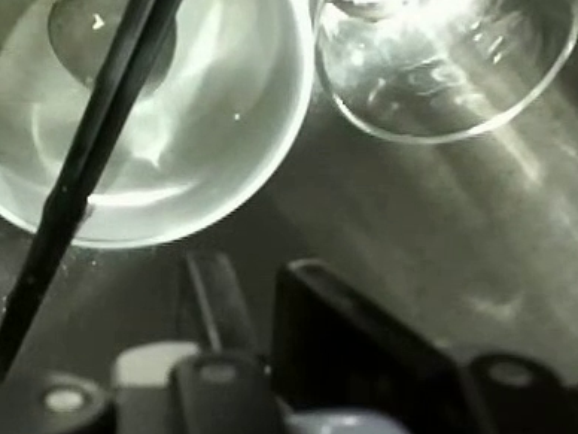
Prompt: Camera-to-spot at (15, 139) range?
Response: About 34.0 centimeters

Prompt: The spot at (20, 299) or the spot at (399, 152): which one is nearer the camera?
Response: The spot at (20, 299)

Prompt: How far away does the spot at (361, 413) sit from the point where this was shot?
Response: About 13.1 centimeters

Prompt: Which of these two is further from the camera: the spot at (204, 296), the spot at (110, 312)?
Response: The spot at (110, 312)

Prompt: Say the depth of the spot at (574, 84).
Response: About 36.5 centimeters

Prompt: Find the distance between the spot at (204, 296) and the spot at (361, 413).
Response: About 3.4 centimeters

